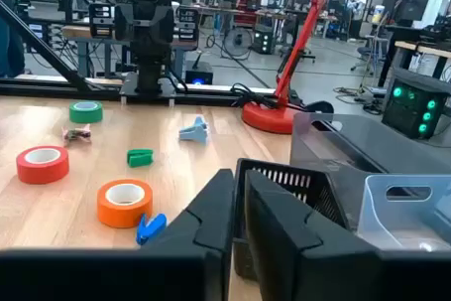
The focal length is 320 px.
Input: Splitting the photo down the middle, which half would be safe to throw away if the part of the basket at <305, 183> is needed, left or right? Format: JSON
Output: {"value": "left"}
Input: Is the right half of the image free of the part of the basket at <305, 183>? Format: JSON
Output: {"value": "no"}
